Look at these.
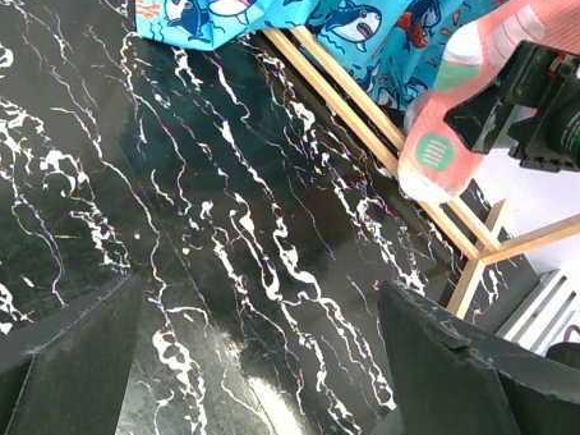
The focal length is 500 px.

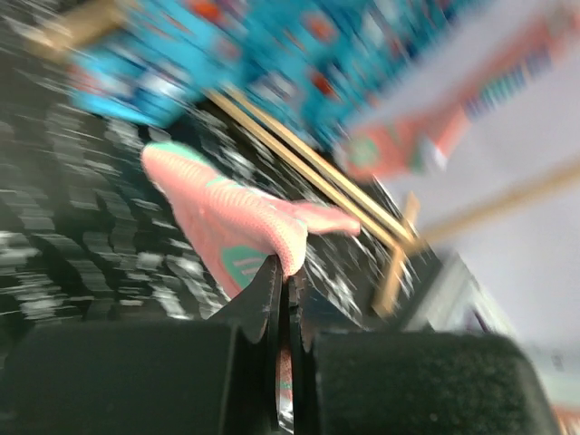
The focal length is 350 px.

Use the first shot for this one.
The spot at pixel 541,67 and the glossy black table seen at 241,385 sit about 15 inches from each other.
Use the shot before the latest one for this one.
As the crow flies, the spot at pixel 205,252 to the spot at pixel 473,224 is 15 inches.
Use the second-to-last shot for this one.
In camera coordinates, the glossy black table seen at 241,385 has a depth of 18 inches.
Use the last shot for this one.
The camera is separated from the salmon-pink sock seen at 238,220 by 6 inches.
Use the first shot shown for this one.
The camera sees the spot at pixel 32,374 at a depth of 3 inches.
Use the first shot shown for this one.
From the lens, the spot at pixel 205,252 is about 19 inches away.
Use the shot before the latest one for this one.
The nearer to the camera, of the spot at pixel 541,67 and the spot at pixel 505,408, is the spot at pixel 505,408.
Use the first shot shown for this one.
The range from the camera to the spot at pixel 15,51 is 18 inches.
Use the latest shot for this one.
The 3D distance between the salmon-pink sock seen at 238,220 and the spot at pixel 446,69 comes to 24 inches.
